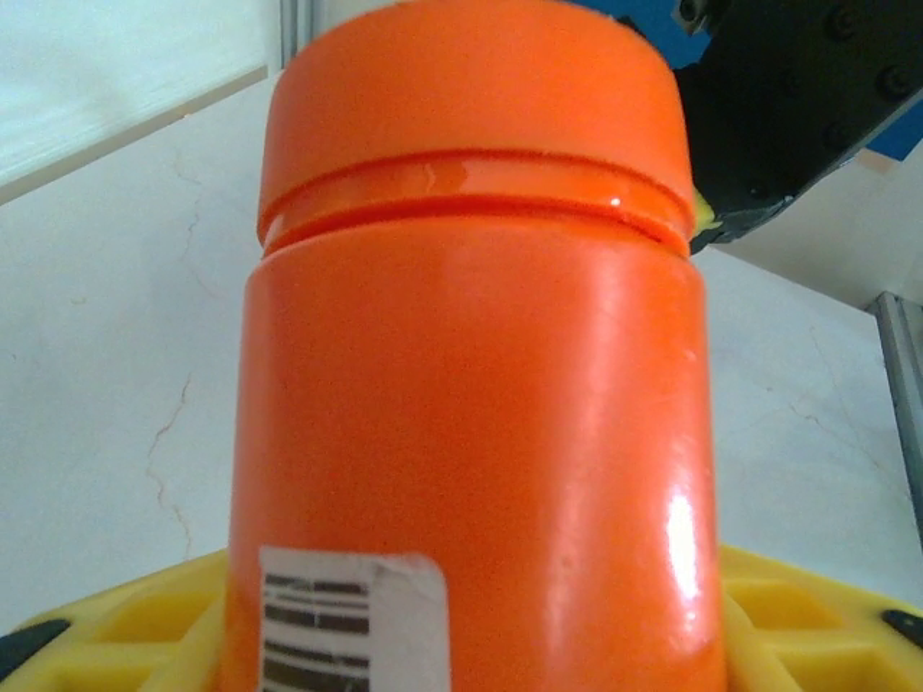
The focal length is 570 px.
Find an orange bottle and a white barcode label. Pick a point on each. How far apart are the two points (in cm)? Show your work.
Orange bottle: at (476, 503), depth ≈ 5.2 cm
White barcode label: at (354, 623), depth ≈ 5.2 cm
Gap across the image ≈ 1.6 cm
Depth gap = 5.2 − 5.2 = 0.0 cm
Distance = √(gap across the image² + depth gap²) = √(1.6² + 0.0²) = 1.6 cm
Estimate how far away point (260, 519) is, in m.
0.06
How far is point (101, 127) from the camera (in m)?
0.50
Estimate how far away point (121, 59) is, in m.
0.49
